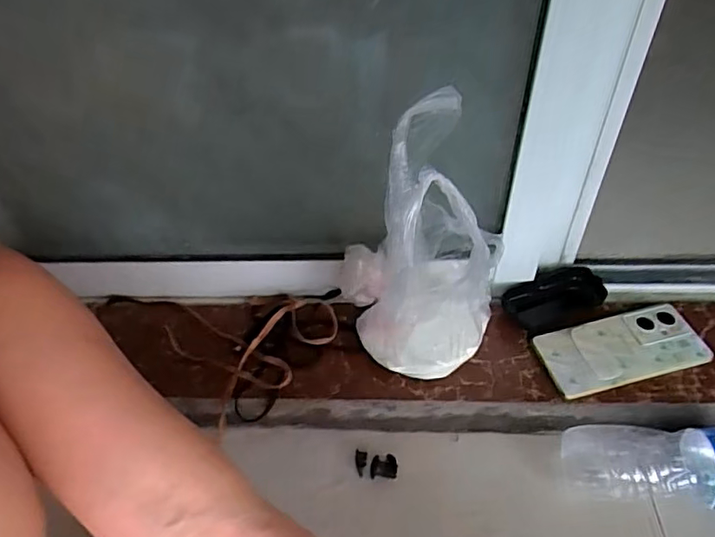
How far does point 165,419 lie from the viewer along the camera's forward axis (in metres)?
0.292

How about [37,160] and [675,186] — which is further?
[675,186]

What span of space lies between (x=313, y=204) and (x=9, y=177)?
0.308m

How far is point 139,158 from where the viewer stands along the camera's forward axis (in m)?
0.530

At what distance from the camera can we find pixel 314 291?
0.637 metres

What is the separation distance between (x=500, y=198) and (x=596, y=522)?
30.6 cm

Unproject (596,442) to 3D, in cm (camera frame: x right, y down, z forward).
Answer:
(22.2, 16.1, 51.6)

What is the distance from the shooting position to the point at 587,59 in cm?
42.5

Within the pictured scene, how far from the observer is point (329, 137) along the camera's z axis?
49.7cm

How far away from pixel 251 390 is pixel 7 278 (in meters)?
0.306

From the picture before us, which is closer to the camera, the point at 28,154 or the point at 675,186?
the point at 28,154

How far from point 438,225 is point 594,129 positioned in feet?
0.547

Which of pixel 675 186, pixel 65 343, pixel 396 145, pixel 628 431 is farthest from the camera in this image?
pixel 675 186

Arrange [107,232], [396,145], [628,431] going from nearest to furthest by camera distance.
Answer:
[396,145] → [628,431] → [107,232]

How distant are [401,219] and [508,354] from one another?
23.7 cm

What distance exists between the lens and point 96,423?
275 millimetres

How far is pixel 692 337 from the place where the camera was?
570 millimetres

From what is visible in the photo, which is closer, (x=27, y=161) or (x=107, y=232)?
(x=27, y=161)

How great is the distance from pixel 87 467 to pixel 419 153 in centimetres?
34.0

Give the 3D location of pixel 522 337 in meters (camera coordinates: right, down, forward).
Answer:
(0.175, 0.074, 0.587)

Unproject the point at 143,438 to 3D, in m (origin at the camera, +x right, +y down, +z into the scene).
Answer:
(-0.111, 0.088, 0.279)

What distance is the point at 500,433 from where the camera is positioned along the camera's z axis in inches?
21.82

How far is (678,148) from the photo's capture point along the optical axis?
2.360 feet
